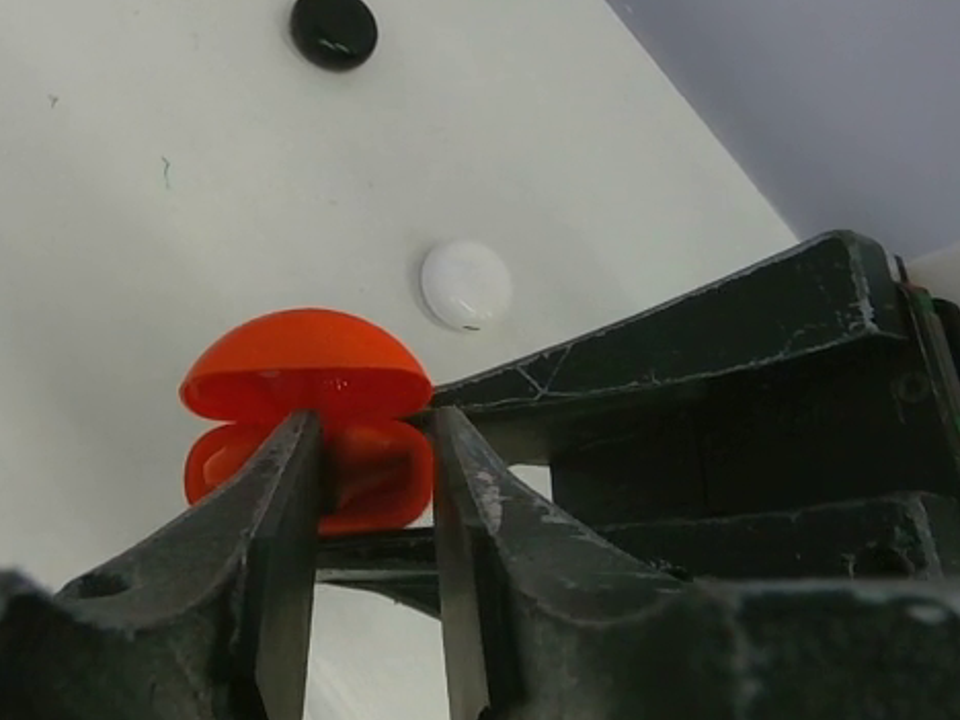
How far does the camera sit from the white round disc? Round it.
16 inches.

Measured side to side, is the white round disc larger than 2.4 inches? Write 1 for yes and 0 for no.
0

